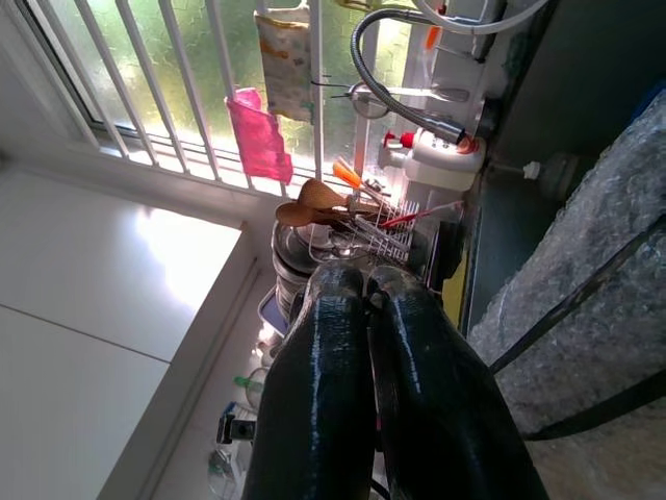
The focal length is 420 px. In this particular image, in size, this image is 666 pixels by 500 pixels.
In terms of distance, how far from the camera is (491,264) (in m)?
0.634

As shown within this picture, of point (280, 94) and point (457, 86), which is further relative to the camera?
point (280, 94)

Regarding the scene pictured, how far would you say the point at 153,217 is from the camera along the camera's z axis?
4.169ft

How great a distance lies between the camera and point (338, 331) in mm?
66

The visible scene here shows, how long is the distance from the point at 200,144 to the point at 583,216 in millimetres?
1092

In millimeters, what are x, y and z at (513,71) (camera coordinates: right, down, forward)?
(271, -260, 618)

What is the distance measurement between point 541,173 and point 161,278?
96.6 cm

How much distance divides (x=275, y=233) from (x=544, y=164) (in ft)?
1.961

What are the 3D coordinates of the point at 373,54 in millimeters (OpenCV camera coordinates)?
(73, -340, 742)

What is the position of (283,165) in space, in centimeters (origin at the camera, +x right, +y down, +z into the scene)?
(-12.0, -19.7, 102.4)

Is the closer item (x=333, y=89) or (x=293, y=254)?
(x=333, y=89)

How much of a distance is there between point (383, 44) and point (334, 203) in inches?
12.64

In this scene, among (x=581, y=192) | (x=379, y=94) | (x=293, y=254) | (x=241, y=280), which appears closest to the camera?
(x=581, y=192)

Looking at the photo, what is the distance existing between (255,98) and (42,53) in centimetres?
62.0

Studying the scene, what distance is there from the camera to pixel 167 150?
1209 millimetres

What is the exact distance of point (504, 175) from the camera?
0.732 meters

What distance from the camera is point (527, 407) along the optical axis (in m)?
0.281

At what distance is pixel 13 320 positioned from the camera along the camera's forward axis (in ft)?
3.527

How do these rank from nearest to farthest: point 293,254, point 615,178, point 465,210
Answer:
point 615,178 < point 465,210 < point 293,254

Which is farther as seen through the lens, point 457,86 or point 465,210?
point 465,210

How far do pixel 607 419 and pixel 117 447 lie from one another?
0.991 m

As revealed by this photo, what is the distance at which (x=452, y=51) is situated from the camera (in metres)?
0.645

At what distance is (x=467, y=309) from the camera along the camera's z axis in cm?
60.1
